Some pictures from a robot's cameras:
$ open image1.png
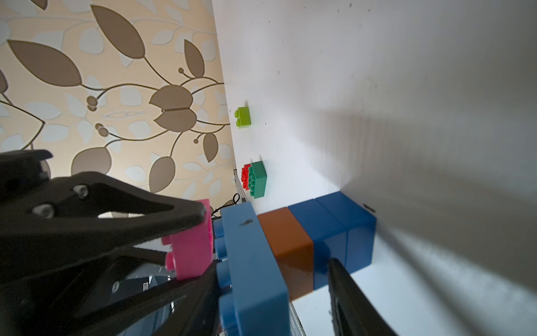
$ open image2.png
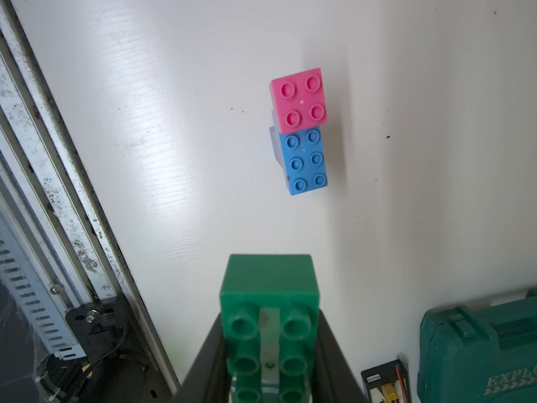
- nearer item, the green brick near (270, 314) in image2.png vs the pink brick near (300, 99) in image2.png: The green brick.
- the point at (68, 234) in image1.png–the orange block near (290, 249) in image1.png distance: 0.097 m.
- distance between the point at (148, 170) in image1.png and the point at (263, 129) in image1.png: 0.715 m.
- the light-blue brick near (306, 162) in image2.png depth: 0.180 m.
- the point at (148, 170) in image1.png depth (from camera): 0.772 m.
